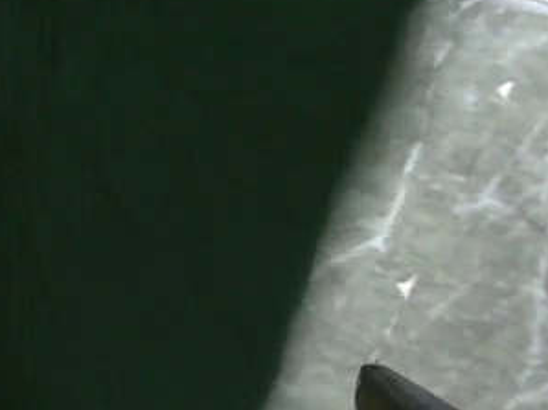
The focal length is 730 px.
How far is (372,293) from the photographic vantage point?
1.718 feet

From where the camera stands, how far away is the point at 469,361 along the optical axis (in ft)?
1.627

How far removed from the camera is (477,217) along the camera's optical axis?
21.89 inches

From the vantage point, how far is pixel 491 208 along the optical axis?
1.837 ft

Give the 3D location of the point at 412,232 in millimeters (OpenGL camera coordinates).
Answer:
(101, -22, -550)

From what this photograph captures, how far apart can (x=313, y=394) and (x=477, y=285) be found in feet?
0.463

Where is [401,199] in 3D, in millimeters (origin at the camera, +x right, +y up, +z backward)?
(95, 3, -565)

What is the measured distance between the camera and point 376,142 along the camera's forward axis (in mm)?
594

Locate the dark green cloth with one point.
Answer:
(4, 168)

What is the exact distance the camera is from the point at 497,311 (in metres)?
0.515

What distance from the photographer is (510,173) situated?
1.890 ft

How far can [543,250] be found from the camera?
0.540m
